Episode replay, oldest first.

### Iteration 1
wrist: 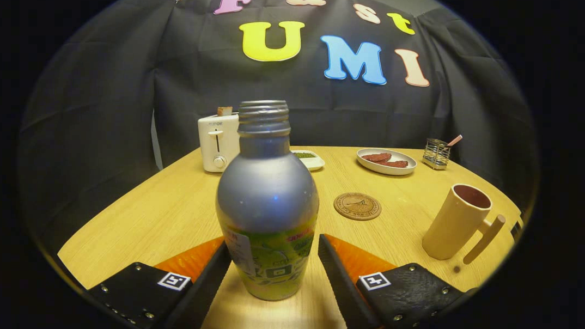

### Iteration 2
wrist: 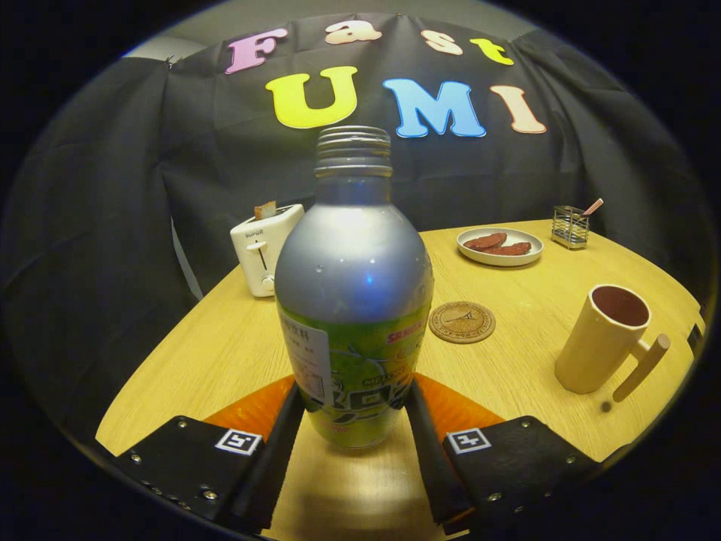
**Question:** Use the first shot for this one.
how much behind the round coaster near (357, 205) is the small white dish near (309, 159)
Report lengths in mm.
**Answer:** Around 220 mm deeper.

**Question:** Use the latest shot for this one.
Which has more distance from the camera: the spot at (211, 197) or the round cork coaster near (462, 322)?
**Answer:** The spot at (211, 197), it's more distant.

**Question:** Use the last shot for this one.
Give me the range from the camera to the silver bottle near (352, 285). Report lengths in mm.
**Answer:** Roughly 73 mm from the viewpoint.

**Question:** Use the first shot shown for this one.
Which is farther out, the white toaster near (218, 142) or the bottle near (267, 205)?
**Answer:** Probably the white toaster.

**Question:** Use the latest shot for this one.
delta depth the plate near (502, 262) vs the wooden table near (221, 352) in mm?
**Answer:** Roughly 107 mm farther from the camera.

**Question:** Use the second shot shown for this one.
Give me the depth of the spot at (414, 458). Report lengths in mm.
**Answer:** Roughly 128 mm.

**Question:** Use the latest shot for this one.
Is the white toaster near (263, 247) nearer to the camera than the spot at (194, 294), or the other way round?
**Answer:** Closer: the white toaster near (263, 247)

